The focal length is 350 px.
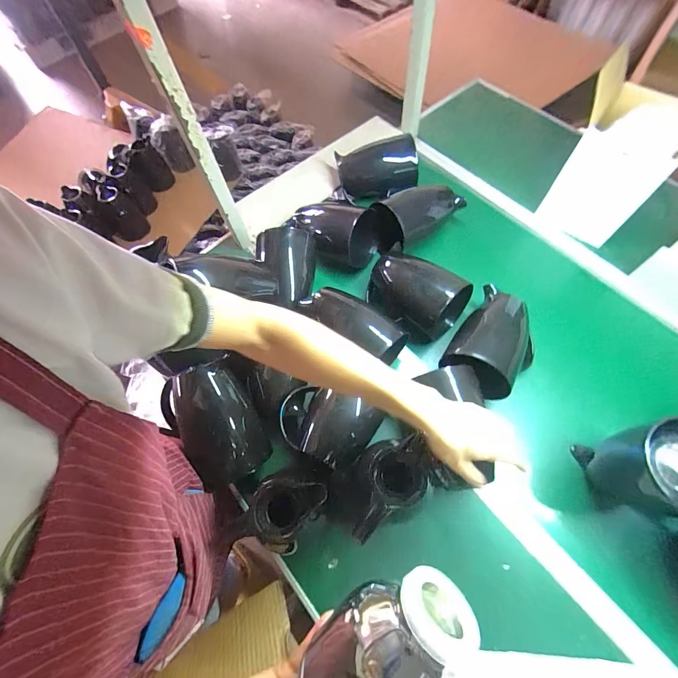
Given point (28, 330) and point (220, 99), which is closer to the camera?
point (28, 330)

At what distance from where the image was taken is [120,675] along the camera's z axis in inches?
14.50

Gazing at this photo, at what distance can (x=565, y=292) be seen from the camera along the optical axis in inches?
30.22

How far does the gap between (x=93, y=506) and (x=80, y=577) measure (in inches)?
1.89

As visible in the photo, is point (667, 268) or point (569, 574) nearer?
point (569, 574)

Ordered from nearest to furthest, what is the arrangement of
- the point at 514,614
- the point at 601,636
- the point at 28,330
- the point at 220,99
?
the point at 28,330
the point at 601,636
the point at 514,614
the point at 220,99

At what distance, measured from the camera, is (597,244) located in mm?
768

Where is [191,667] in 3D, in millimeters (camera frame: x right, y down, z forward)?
(-217, 483, 512)

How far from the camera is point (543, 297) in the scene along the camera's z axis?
0.792 meters

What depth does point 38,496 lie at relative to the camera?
0.199 metres

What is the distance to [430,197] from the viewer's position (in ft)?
2.594

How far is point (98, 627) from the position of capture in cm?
26.1

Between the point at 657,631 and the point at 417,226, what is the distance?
2.567ft

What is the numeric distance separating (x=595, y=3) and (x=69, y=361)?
2.793 metres

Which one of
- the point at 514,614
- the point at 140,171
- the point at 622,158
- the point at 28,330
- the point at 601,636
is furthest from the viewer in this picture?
the point at 140,171

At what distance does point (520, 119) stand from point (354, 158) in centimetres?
50.2

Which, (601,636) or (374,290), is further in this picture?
(374,290)

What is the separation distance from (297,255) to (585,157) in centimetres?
61.4

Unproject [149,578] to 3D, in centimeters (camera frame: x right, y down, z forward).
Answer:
(-18.6, 23.5, 34.2)

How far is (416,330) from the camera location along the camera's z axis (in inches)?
28.21

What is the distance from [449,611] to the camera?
0.251 metres

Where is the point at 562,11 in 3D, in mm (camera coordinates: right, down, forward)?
(1212, -1772, 1889)

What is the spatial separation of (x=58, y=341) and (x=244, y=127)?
1.824m
